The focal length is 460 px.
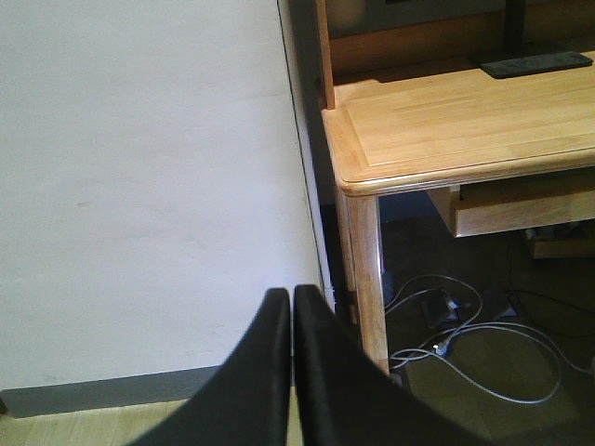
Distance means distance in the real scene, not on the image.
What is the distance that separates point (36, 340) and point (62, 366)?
10.1cm

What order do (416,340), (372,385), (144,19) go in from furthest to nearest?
(416,340)
(144,19)
(372,385)

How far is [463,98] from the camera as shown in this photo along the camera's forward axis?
0.78 meters

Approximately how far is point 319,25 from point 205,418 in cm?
78.5

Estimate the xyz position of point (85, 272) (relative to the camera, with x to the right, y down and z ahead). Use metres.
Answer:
(-0.451, 0.155, 1.033)

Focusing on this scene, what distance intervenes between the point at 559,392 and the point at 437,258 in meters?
0.57

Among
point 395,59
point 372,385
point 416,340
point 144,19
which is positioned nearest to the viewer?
point 372,385

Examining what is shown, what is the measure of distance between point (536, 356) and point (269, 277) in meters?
0.75

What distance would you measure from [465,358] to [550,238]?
55.7cm

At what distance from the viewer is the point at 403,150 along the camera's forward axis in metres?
0.65

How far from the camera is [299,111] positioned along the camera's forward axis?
2.844 ft

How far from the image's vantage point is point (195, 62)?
0.80 metres

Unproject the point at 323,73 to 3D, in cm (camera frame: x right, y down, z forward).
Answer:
(6.3, -22.9, 81.6)

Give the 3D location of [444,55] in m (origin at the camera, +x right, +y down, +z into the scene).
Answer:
(0.341, -0.322, 1.008)

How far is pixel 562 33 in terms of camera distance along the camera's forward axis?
990 millimetres

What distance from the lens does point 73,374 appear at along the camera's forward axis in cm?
120.4

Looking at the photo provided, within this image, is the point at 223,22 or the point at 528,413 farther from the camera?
the point at 528,413

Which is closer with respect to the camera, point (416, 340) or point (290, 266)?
point (290, 266)

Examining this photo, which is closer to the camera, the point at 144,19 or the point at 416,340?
the point at 144,19

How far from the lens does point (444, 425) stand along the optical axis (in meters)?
0.06

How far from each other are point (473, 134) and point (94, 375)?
1.09m

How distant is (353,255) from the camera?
0.66 meters

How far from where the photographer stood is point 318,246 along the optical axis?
1.02m
